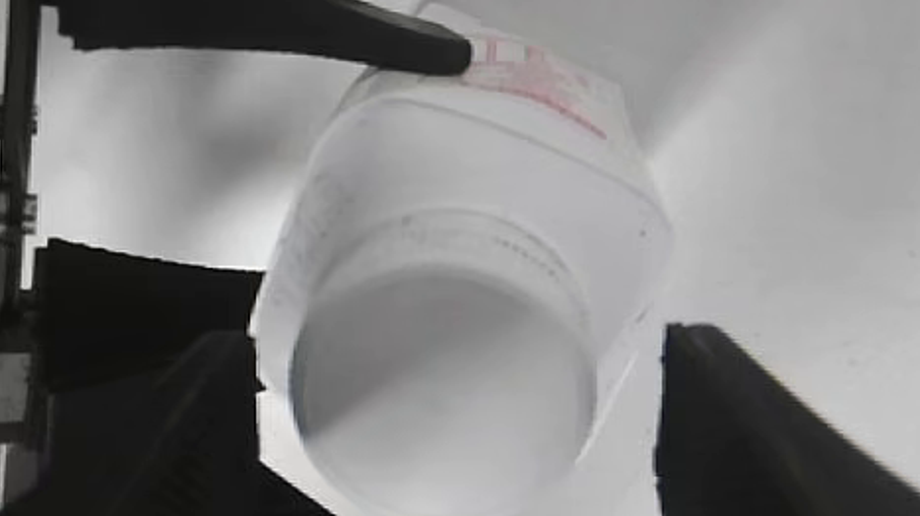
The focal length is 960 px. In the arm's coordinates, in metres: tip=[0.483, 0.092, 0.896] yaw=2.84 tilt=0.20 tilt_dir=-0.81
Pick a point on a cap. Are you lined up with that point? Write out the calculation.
Cap: pixel (436, 392)
Where the gripper would land: (460, 401)
Gap right in the picture ≈ -0.002 m
Gap up in the picture ≈ 0.004 m
Picture right, in the arm's axes = (cos(yaw), sin(yaw)) = (cos(2.84), sin(2.84)) = (-0.955, 0.297)
Picture up, in the arm's axes = (-sin(yaw), cos(yaw)) = (-0.297, -0.955)
Move = gap right * picture right + gap up * picture up = -0.002 * (-0.955, 0.297) + 0.004 * (-0.297, -0.955) = (0.001, -0.004) m
New position = tip + move = (0.483, 0.092) + (0.001, -0.004) = (0.484, 0.088) m
Distance to move = sqrt(0.001^2 + (-0.004)^2) = 0.004 m
Lined up (within 0.02 m)? 0.004 < 0.02, so yes
